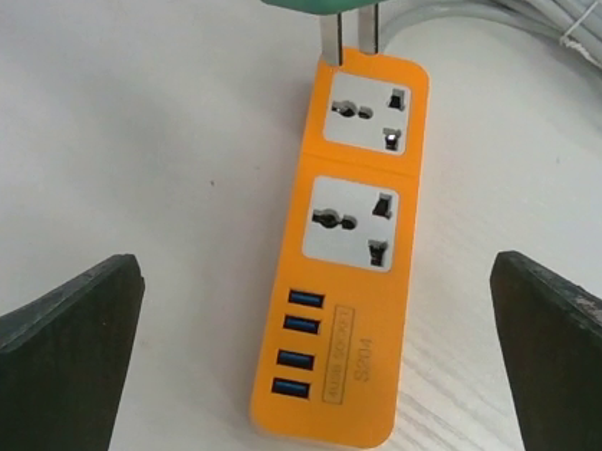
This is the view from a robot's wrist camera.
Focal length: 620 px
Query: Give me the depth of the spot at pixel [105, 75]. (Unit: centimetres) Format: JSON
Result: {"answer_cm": 27.9}
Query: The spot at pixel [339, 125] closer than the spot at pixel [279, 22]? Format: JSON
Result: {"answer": true}
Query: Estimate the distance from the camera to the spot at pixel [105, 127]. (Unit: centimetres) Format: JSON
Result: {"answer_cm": 27.0}
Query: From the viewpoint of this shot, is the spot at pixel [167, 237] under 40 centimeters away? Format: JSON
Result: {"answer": true}
